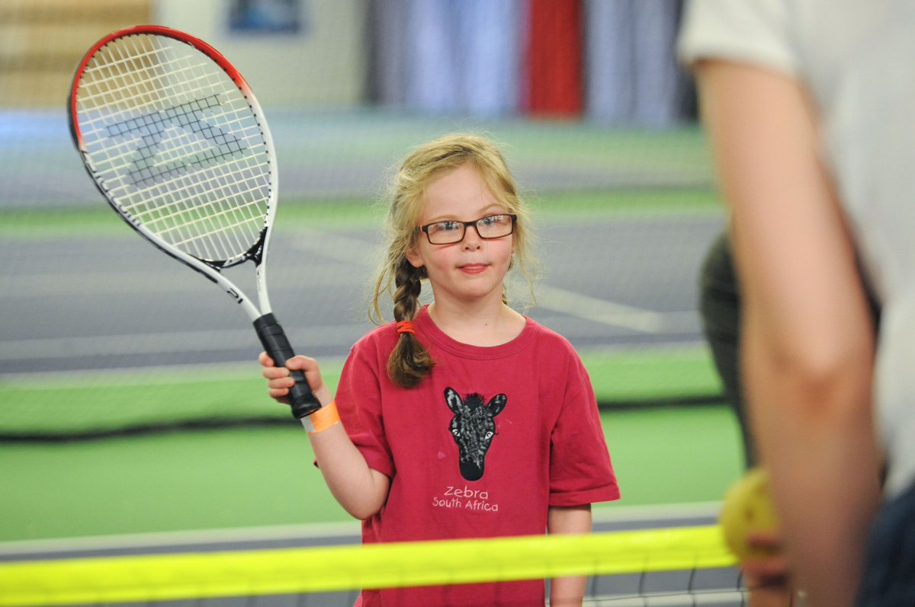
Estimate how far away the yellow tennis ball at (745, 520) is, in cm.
507.2
